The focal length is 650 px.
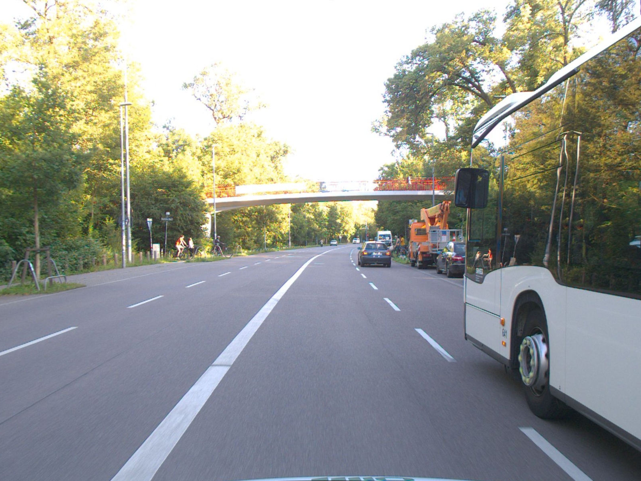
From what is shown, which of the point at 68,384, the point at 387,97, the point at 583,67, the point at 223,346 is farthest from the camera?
the point at 387,97

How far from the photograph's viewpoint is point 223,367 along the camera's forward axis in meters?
7.61

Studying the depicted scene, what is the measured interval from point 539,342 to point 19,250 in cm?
2567

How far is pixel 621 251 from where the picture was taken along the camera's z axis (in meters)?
4.74

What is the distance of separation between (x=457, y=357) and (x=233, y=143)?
6913 cm

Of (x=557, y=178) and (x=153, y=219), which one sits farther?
(x=153, y=219)

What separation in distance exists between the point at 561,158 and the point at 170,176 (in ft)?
177

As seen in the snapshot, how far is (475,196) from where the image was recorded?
7.65 m

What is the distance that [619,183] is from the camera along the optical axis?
4.25m

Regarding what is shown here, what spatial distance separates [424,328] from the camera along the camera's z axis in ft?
37.2

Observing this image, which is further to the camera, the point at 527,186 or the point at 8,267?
the point at 8,267

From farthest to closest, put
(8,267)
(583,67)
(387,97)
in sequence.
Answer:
(387,97) > (8,267) > (583,67)

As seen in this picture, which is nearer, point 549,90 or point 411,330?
point 549,90

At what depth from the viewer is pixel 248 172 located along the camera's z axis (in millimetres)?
77909

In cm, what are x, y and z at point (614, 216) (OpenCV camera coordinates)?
(237, -18, 518)

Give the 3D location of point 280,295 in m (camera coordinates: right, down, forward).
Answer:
(-1.07, 1.39, 17.25)

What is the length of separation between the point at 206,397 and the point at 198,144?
240 feet

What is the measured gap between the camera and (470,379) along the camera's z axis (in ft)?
23.6

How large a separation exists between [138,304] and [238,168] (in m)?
60.2

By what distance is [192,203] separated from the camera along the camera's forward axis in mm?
55786

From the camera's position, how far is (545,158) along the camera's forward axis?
230 inches

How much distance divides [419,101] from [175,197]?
23.6 metres

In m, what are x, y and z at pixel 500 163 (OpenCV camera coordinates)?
(2.05, -0.83, 7.33)
